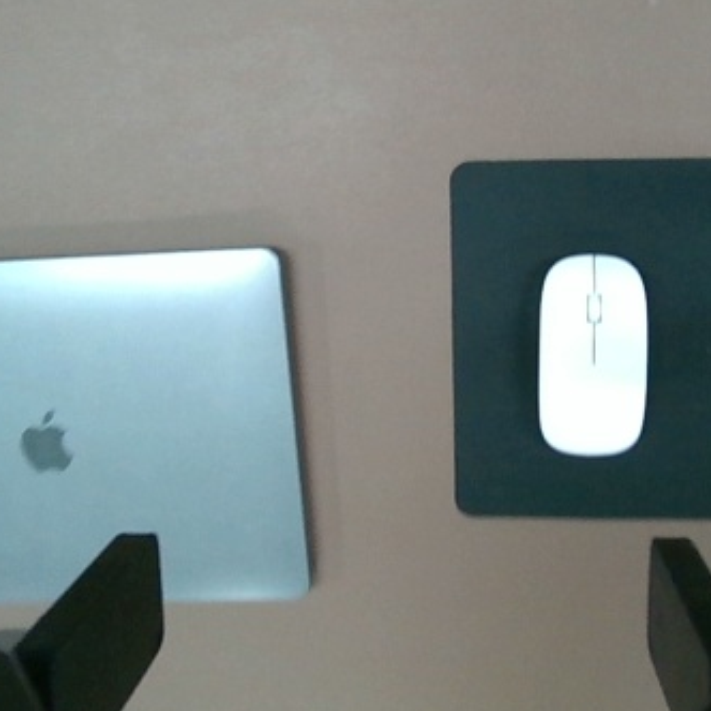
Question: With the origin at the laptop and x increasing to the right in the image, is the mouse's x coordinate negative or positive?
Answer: positive

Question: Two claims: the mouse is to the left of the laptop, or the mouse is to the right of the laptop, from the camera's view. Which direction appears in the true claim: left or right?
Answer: right

